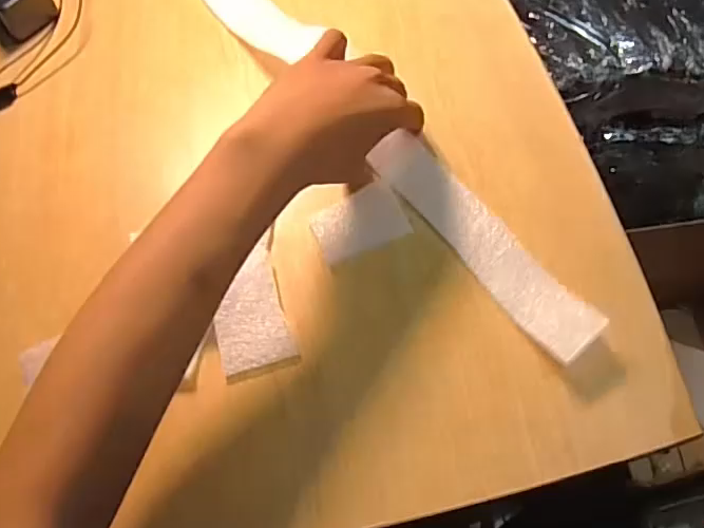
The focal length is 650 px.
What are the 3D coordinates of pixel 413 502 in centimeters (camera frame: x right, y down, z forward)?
(3.3, 13.3, 34.4)

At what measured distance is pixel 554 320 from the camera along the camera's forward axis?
1.255 feet

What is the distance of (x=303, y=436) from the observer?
1.205 ft

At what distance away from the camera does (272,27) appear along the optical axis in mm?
513

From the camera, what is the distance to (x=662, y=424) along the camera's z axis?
355 millimetres

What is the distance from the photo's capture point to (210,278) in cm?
31.1

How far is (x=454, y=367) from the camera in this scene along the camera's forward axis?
0.381 m

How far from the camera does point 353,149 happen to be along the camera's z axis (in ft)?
1.214

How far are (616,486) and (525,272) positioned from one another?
43.4 centimetres

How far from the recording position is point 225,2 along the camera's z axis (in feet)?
1.771

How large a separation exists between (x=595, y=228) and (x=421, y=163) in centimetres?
12.9

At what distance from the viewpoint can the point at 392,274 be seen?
16.24 inches

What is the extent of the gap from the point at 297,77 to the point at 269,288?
0.133 m

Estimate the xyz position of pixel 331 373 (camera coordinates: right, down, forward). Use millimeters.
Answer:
(-13, 66, 385)

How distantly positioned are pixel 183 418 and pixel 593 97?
60.4 cm

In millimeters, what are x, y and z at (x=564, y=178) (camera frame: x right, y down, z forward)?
(148, -62, 437)
